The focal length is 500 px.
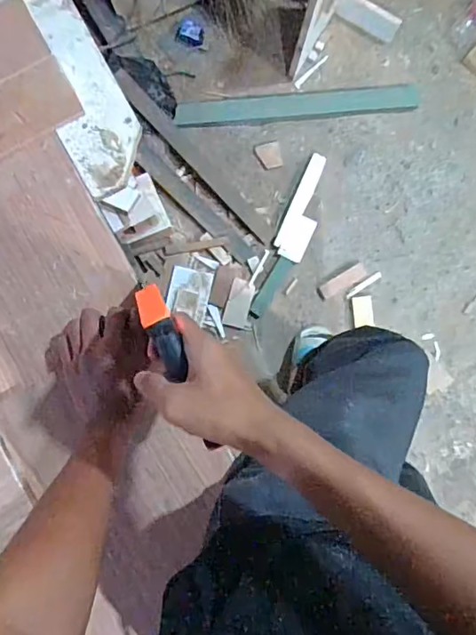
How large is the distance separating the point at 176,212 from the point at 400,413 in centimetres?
84.9

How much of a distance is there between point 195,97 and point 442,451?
44.31 inches

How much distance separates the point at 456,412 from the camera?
1.306m

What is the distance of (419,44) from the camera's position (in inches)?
51.18

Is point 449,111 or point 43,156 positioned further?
point 449,111

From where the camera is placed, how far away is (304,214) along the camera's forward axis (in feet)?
4.282

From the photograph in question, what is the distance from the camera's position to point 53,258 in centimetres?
57.0

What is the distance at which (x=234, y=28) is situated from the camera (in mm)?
1284

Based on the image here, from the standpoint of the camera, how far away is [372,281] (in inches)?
51.75

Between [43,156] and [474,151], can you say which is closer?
[43,156]

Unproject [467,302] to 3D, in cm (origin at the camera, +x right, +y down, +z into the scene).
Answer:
(59.6, -3.8, 131.0)

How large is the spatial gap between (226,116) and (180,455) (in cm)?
98.7

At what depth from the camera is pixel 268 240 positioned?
4.293 feet

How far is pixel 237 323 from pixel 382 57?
2.567 feet

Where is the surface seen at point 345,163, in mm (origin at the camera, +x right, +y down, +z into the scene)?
(277, -399, 1308)

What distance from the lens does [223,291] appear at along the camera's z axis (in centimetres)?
129.0

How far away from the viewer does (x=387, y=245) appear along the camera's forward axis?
4.325 feet

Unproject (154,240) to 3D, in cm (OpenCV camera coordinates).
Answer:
(-20.9, -19.1, 125.6)

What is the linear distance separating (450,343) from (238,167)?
0.714m

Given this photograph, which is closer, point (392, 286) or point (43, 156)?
point (43, 156)
